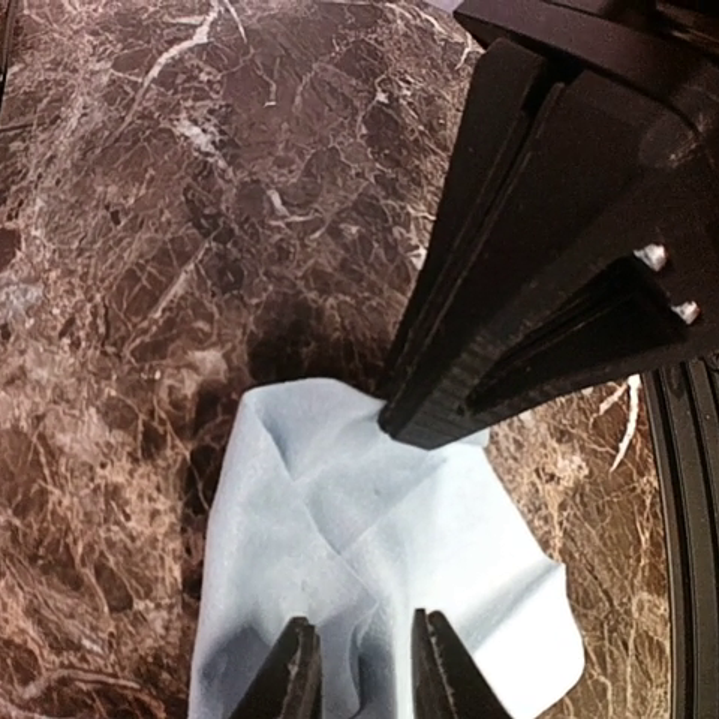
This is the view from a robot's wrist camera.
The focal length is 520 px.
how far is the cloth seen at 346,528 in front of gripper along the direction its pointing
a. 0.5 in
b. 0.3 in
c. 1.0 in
c
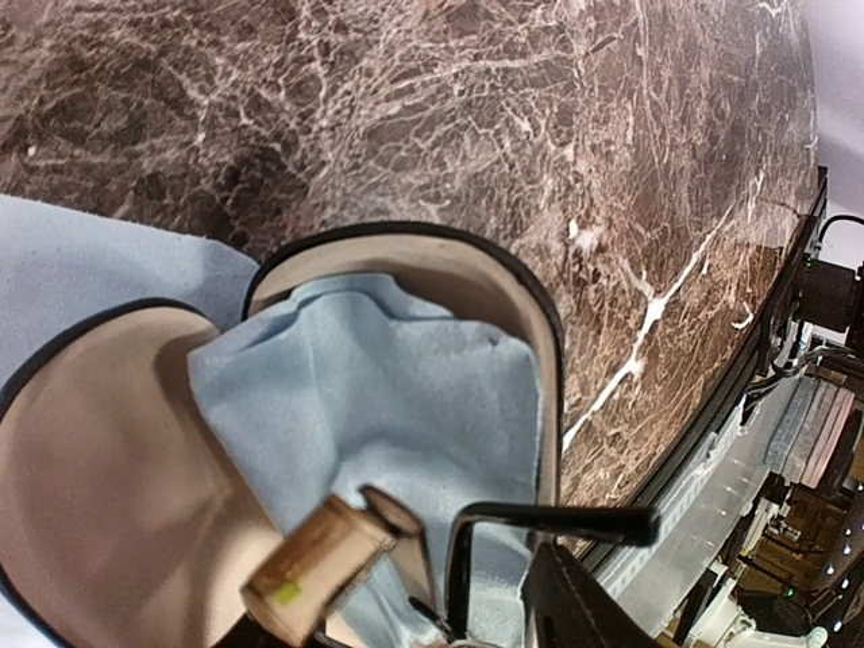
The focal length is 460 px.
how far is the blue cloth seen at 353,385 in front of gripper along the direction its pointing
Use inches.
0.5 in
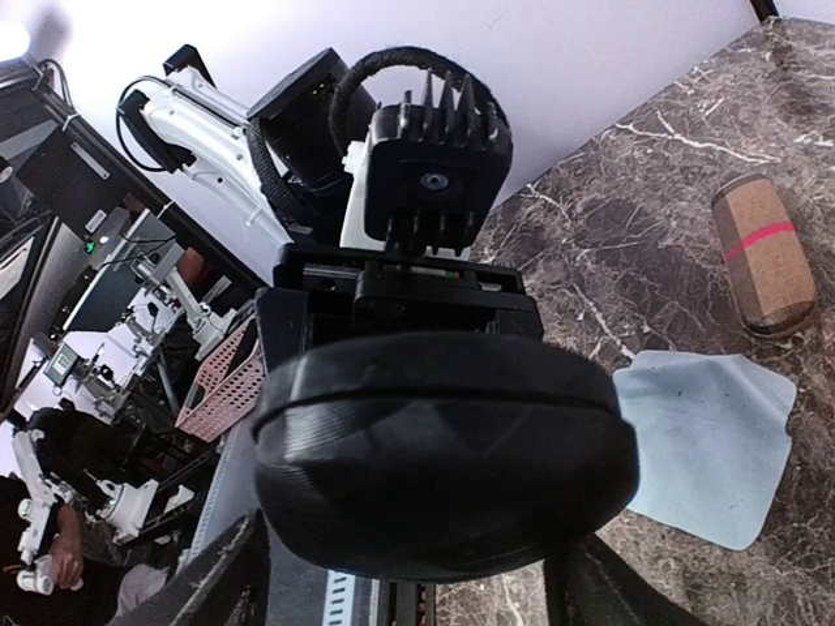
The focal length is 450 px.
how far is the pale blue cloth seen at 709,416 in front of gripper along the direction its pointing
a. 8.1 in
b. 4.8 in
b
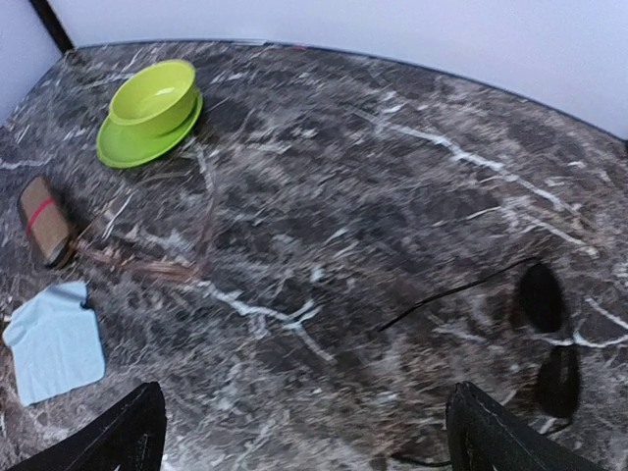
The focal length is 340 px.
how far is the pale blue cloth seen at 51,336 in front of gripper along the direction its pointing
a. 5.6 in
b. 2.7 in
a
